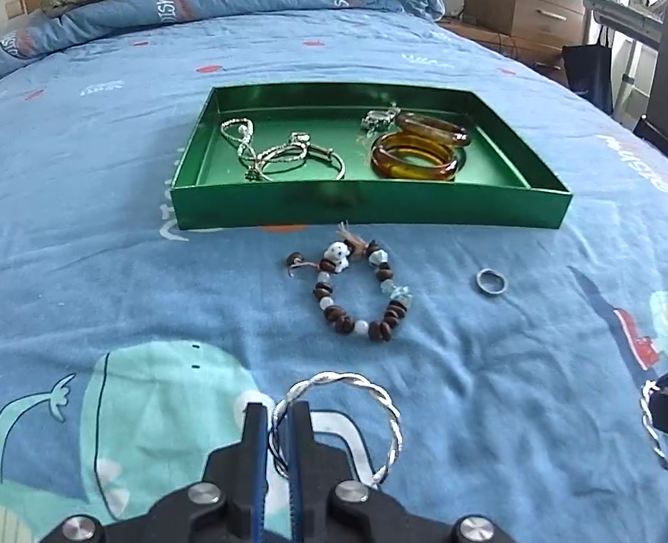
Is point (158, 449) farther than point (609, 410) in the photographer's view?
No

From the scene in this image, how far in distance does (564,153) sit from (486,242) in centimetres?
25.0

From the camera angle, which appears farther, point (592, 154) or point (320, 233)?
point (592, 154)

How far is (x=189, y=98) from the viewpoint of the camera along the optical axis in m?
0.464

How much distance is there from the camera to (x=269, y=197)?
0.851 feet

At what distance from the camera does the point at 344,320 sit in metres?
0.216

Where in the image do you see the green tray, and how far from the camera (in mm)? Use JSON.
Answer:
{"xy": [368, 203], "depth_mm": 271}

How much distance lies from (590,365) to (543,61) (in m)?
1.924

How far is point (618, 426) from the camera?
0.595 ft

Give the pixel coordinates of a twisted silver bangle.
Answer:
[352, 410]

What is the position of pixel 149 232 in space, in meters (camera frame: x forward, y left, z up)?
(0.265, 0.128, 0.029)

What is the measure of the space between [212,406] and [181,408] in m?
0.016

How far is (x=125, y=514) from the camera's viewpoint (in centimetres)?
14.2

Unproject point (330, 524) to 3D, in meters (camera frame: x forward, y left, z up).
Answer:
(0.069, -0.001, -0.050)

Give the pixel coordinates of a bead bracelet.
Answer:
(358,295)

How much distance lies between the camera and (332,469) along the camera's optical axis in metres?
0.084

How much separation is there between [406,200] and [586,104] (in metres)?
0.640

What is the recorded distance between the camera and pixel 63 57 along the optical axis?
828 mm

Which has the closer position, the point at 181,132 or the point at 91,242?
the point at 91,242

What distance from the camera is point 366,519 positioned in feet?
0.221
